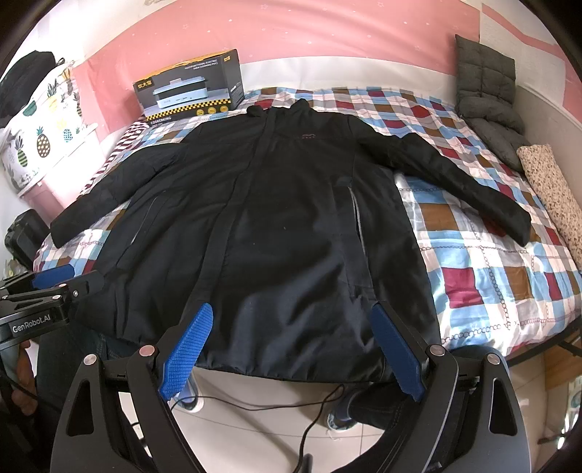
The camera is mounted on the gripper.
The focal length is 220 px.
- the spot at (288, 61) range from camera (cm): 70
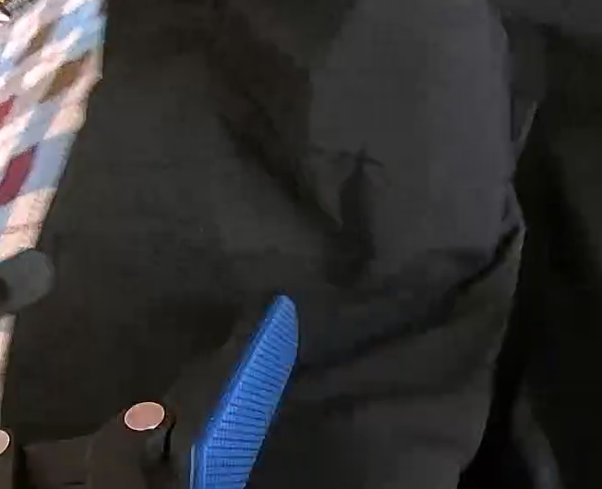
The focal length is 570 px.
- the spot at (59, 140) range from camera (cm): 56
